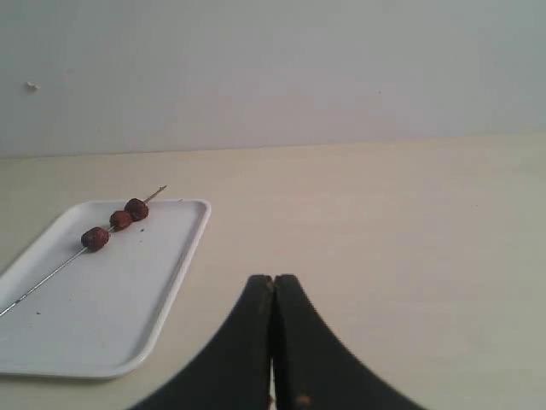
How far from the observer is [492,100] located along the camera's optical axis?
2.017 ft

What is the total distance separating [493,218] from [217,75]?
42.1cm

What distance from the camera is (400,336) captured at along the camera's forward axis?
1.117 ft

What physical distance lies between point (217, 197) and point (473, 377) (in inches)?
14.00

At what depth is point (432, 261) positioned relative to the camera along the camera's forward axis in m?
0.414

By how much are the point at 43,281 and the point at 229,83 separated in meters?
0.371

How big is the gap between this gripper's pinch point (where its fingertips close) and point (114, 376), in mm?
266

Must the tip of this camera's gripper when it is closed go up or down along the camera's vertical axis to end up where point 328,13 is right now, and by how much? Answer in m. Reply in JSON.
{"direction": "up", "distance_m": 0.271}

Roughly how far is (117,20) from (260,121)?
25.3cm

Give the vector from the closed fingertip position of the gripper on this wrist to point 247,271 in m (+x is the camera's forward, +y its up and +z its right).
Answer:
(0.303, -0.049, -0.026)

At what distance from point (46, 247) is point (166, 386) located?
0.485 meters

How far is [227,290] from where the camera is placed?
1.315ft

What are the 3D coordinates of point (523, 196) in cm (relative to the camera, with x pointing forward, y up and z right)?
(50.1, -1.0, 29.7)

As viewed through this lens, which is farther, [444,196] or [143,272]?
[444,196]

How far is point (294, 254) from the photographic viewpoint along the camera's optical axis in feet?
1.449

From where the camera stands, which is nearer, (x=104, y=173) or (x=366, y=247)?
(x=366, y=247)

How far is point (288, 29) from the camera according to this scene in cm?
59.0

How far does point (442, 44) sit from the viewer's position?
1.902ft

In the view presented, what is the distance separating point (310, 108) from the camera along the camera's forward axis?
64.8 centimetres

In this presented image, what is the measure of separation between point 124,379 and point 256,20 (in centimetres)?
47.1

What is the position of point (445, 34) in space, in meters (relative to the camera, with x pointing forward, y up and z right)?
(0.572, 0.208, 0.235)

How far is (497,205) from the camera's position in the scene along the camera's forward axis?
1.605 feet

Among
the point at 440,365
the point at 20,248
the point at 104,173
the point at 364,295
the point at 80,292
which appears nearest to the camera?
the point at 440,365

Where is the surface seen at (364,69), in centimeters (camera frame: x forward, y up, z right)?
(60.9, 17.1, 13.4)

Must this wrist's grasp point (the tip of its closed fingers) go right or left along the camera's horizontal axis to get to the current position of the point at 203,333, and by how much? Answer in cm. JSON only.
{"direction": "left", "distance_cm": 5.9}

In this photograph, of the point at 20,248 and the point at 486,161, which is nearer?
the point at 20,248

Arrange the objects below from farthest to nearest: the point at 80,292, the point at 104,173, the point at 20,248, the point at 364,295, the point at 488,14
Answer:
the point at 104,173 → the point at 488,14 → the point at 20,248 → the point at 80,292 → the point at 364,295
